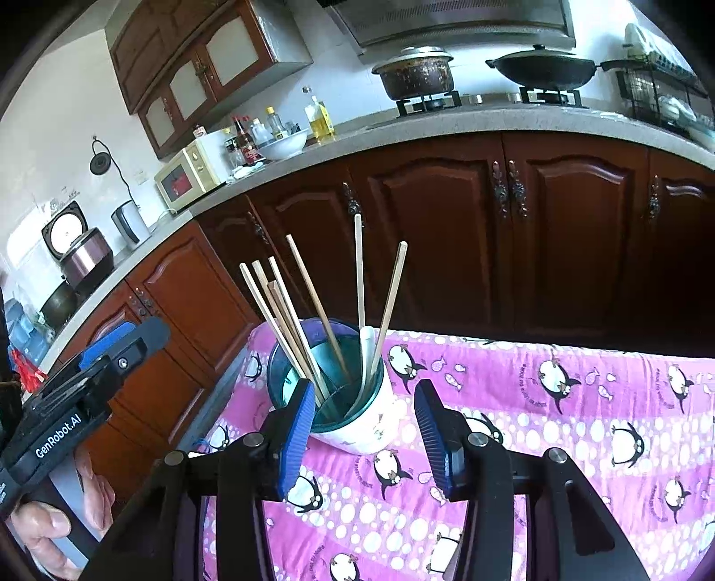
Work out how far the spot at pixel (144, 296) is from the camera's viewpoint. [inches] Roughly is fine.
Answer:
33 in
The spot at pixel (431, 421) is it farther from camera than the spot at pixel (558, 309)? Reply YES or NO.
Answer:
NO
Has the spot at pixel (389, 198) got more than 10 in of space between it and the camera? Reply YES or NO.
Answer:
YES
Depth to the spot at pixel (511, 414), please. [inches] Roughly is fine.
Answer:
11 in
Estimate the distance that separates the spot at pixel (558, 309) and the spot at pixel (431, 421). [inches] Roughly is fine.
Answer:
32 in
